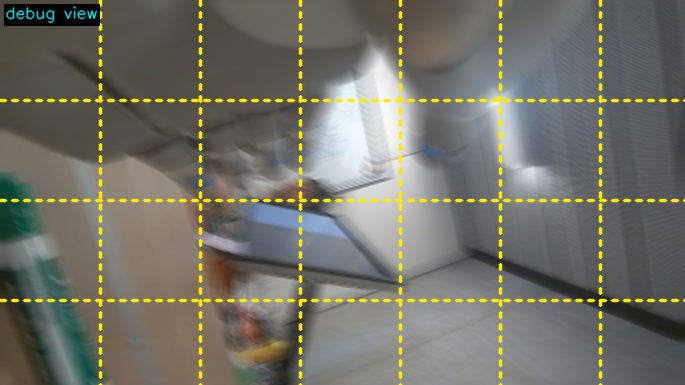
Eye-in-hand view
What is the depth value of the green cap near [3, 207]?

about 0.14 m

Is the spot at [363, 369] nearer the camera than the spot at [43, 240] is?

no

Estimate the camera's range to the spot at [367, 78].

about 2.29 m

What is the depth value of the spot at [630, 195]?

about 1.34 m

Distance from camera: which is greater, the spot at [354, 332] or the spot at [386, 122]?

the spot at [386, 122]

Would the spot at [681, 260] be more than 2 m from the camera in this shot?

no

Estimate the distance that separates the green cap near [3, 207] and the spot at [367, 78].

about 2.31 m

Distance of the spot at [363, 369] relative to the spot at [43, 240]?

about 1.69 m

